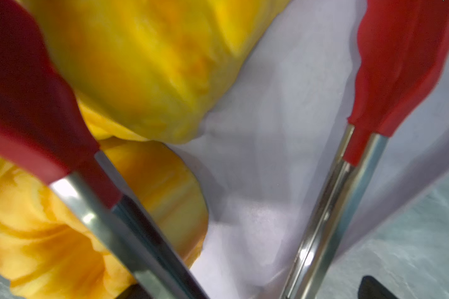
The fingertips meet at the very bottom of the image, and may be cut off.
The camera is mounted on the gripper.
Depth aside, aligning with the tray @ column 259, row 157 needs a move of 0.001m to the right and 0.043m up.
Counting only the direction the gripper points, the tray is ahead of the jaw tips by 0.037m.
